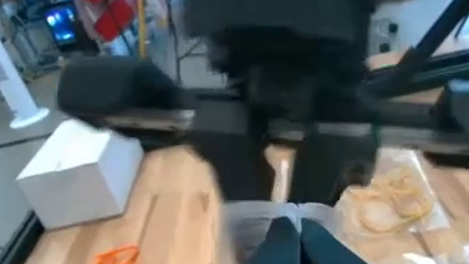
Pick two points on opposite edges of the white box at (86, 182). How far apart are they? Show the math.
Real size ≈ 12.3 cm
Opposite edges: (29, 163), (128, 196)
Size in the image = √((128 − 29)² + (196 − 163)²) = 104 px
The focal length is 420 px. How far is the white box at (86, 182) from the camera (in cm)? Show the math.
Distance = focal length × real size ÷ size in the image = 420 × 12.3 ÷ 104 = 49.7 cm
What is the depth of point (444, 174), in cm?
44.9
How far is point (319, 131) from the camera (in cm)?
16.0
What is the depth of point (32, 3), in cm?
381.8
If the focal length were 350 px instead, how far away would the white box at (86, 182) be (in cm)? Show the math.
Distance = focal length × real size ÷ size in the image = 350 × 12.3 ÷ 104 = 41.4 cm
